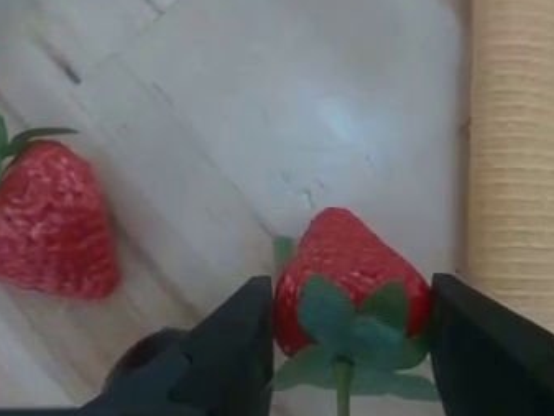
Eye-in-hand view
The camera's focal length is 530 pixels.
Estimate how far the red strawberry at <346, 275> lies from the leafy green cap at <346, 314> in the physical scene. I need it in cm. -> 0.7 cm
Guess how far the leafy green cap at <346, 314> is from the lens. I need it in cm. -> 9.9 cm
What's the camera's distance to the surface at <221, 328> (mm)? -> 81 mm
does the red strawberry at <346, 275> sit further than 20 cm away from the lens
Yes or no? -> no
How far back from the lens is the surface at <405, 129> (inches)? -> 5.1 in
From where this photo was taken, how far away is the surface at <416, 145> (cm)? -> 12.9 cm
